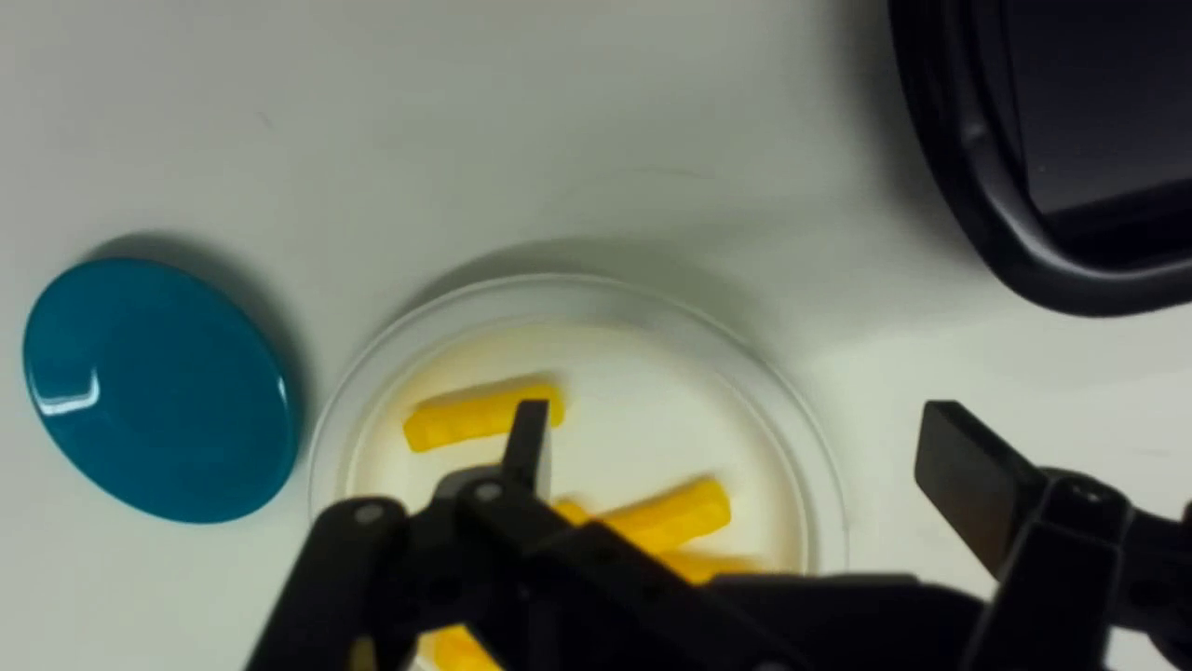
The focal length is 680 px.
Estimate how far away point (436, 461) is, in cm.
23.6
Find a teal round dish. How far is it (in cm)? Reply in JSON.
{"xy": [158, 391], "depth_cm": 23.6}
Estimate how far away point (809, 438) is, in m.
0.214
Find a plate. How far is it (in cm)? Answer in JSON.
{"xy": [643, 391], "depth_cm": 21.8}
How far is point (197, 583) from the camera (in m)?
0.266
